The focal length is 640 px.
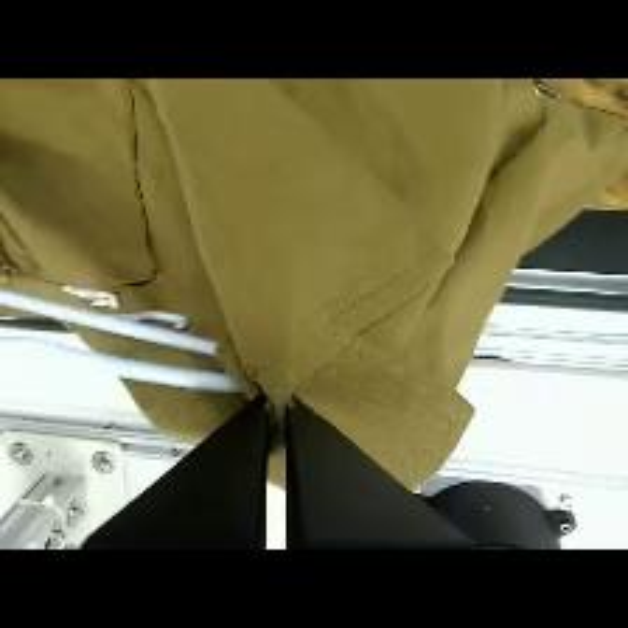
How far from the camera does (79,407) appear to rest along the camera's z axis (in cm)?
50.6

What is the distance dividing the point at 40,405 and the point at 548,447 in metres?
0.38

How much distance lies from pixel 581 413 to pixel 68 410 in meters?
0.37

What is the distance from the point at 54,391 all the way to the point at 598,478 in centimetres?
40.1

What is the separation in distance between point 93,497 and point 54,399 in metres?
0.09

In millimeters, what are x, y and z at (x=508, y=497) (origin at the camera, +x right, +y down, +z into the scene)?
(158, 100, 431)

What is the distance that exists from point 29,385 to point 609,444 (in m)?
0.42

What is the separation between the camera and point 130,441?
498 mm

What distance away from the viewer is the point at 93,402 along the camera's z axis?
50.2 centimetres

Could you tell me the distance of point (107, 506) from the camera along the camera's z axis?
515mm

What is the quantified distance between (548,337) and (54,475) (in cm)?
38.0

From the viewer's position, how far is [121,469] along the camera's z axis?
0.50 m

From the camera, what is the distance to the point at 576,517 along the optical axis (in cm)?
44.1

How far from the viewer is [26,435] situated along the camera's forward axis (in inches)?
20.06

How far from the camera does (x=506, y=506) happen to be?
42.2cm

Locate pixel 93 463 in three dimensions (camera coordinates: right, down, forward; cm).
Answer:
(-14.0, 9.0, 50.4)

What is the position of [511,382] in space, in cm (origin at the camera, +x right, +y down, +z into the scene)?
(15.9, 2.2, 42.7)

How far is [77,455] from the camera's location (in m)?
0.51
